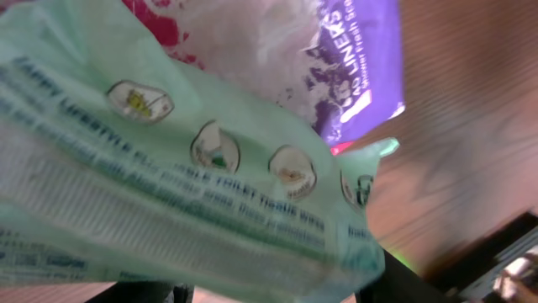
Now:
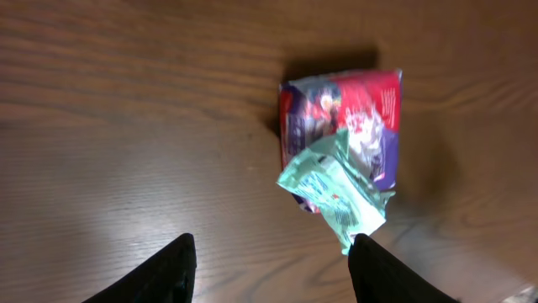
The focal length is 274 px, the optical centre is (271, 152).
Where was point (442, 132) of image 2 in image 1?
out of view
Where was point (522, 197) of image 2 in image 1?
out of view
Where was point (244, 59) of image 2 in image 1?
out of view
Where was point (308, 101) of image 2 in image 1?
out of view
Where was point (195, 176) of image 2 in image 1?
out of view
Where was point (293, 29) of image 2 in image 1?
out of view
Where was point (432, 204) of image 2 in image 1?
[493, 95]
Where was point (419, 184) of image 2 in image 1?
[468, 67]
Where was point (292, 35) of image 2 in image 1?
out of view
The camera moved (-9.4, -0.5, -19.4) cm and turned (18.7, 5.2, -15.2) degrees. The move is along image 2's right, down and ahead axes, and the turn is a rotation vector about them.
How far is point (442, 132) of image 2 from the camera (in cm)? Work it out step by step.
In image 1: out of view, so can't triangulate
Depth ≈ 41.2 cm
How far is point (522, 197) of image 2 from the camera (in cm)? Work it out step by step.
In image 1: out of view, so can't triangulate
Depth ≈ 55.8 cm
